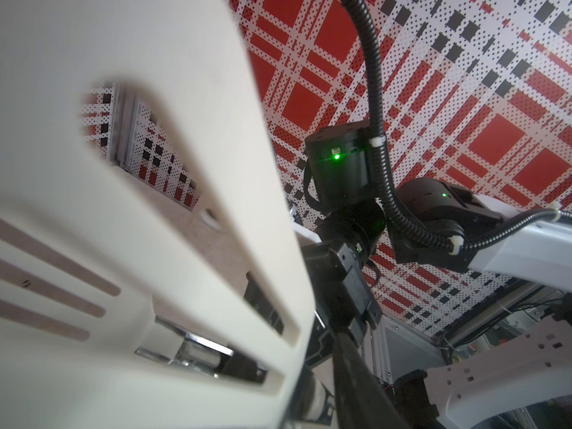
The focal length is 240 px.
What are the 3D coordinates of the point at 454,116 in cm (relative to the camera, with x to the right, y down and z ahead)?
(32.6, -17.8, 45.0)

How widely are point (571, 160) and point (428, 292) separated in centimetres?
38.3

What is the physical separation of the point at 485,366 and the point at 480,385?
2.4 cm

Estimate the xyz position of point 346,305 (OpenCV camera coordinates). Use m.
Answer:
(0.041, 0.056, 0.159)

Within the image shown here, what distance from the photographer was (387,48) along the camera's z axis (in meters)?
0.43

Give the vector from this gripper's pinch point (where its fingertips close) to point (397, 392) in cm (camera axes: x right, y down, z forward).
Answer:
(17.2, 21.2, 28.1)

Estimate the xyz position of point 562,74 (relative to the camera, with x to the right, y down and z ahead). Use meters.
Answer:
(0.470, -0.223, 0.387)

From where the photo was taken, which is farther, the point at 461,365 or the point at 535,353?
the point at 461,365

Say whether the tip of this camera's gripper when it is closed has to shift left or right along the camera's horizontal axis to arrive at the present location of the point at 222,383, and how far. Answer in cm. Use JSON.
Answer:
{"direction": "left", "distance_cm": 1.7}

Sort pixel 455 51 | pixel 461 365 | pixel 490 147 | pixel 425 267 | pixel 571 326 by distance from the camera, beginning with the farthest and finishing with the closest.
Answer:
pixel 425 267, pixel 490 147, pixel 455 51, pixel 461 365, pixel 571 326

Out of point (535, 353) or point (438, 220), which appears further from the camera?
point (535, 353)

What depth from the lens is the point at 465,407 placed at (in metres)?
0.31

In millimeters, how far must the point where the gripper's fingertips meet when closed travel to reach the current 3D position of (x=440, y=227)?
167

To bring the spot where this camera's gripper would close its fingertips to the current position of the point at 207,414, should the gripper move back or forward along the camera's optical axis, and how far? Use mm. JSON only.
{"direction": "back", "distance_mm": 43}

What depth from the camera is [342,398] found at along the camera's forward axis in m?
0.07

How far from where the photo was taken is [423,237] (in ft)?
0.65

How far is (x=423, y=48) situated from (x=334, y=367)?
52.5 centimetres

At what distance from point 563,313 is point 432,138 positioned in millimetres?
324

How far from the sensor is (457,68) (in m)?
0.42

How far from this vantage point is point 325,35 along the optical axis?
0.44m

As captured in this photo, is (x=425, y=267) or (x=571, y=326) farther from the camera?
(x=425, y=267)

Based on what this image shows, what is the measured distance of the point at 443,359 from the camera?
2.142 ft

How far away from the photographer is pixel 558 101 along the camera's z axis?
1.322 ft

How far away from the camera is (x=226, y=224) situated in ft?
0.15

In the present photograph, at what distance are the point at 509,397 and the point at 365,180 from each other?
1.047ft

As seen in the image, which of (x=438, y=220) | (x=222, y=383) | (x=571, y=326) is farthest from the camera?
(x=571, y=326)

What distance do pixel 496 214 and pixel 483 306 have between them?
1.886 feet
